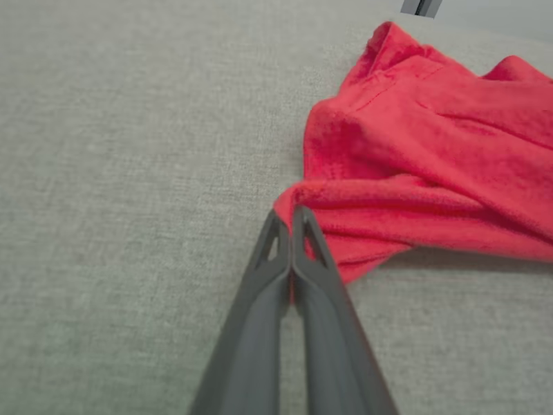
- Compared with the surface at (303, 9), is the surface at (422, 288) farther from the camera?
A) Yes B) No
- B)
- How far apart, point to point, are the surface at (175, 129) and the surface at (471, 257)?
A) 18 mm B) 147 mm C) 73 mm D) 36 mm
- B)
- What's the distance from my viewpoint to the surface at (343, 155)?
A) 212 mm B) 141 mm
- B)
